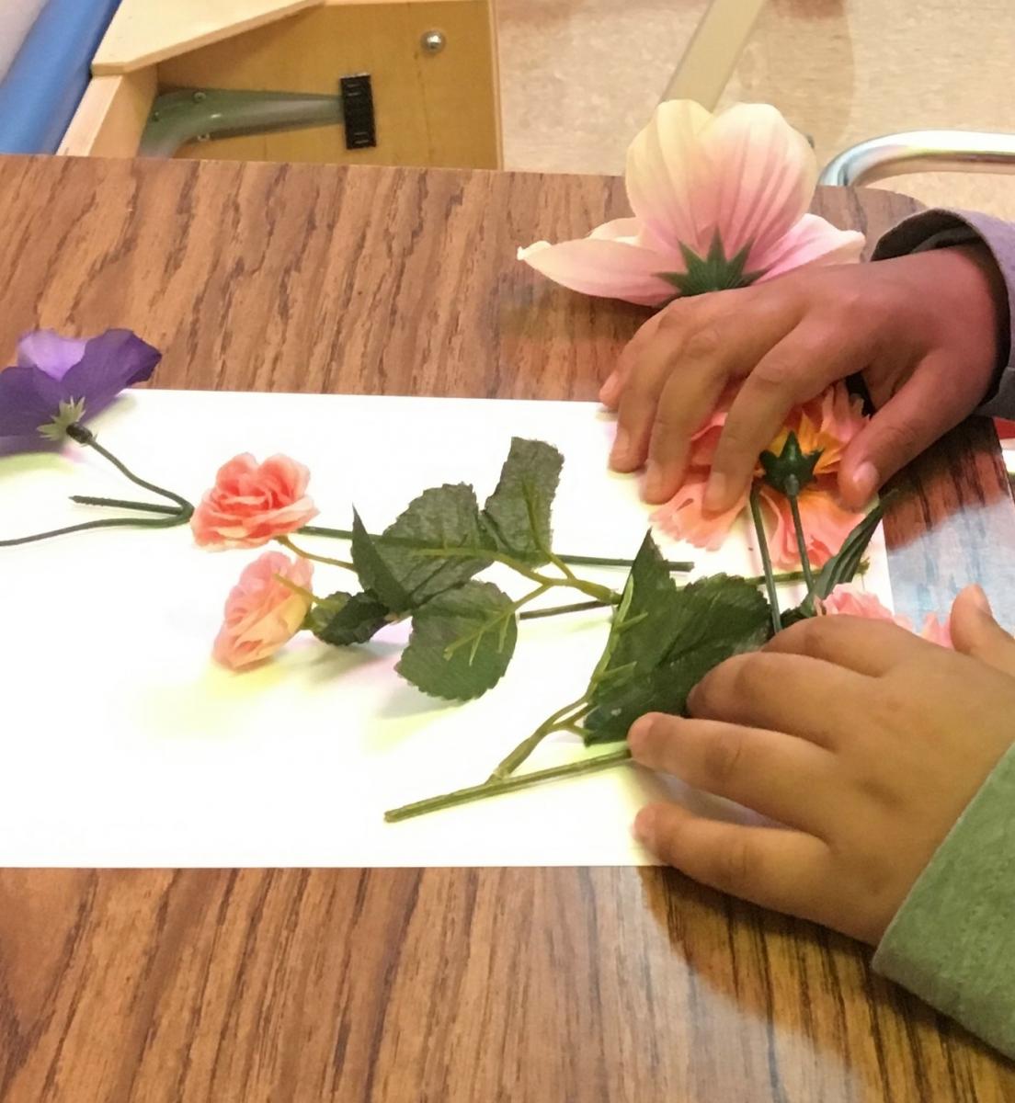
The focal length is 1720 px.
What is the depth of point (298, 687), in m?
0.516
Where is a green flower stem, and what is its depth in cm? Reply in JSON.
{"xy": [564, 558], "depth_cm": 54.4}
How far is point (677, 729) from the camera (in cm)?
48.2
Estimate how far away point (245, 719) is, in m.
0.506
